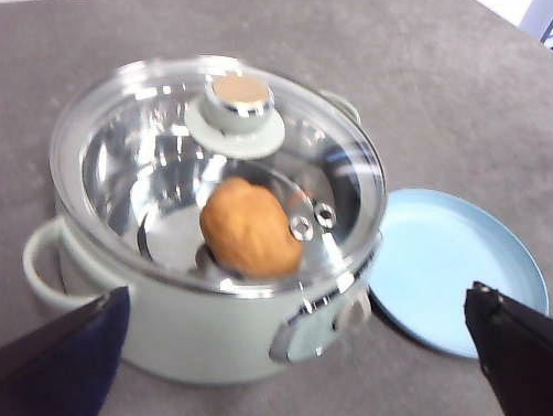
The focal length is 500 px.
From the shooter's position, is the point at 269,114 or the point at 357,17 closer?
the point at 269,114

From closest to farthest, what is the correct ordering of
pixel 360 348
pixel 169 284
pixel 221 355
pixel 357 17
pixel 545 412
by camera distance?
pixel 545 412, pixel 169 284, pixel 221 355, pixel 360 348, pixel 357 17

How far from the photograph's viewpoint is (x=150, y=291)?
30.2cm

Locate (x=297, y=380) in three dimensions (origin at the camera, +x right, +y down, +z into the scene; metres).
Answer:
(0.018, 0.140, 0.411)

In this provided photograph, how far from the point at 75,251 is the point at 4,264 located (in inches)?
6.35

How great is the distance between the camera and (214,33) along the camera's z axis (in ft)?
2.473

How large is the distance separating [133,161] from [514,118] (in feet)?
1.941

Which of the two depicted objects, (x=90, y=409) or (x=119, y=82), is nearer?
(x=90, y=409)

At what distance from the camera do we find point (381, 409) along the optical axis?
406mm

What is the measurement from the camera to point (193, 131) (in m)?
0.337

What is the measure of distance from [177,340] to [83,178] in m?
0.126

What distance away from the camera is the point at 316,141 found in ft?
1.455

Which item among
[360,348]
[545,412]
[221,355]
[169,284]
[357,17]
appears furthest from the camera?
[357,17]

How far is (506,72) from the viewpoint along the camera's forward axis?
0.850 metres

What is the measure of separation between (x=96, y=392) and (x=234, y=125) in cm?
23.3

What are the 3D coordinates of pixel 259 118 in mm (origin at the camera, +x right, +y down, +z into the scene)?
(-11, -59, 329)

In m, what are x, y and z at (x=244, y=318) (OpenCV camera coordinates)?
(-0.020, 0.068, 0.310)

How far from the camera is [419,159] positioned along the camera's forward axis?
64.0 centimetres

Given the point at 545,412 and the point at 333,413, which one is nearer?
the point at 545,412

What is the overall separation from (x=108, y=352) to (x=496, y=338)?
0.090 m

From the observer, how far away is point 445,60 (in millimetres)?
840

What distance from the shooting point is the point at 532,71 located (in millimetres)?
872

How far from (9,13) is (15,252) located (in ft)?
1.344
